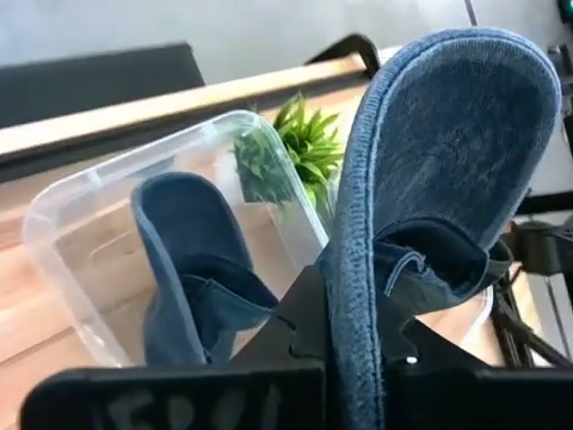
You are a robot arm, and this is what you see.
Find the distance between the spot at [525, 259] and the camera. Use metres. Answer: Roughly 0.641 m from the viewpoint.
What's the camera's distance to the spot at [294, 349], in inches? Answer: 2.5 in or so.
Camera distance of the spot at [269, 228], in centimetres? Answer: Maybe 47.0 cm.
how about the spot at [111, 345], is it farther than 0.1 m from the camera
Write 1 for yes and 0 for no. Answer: 1
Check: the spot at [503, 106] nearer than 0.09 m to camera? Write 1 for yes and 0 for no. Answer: 0
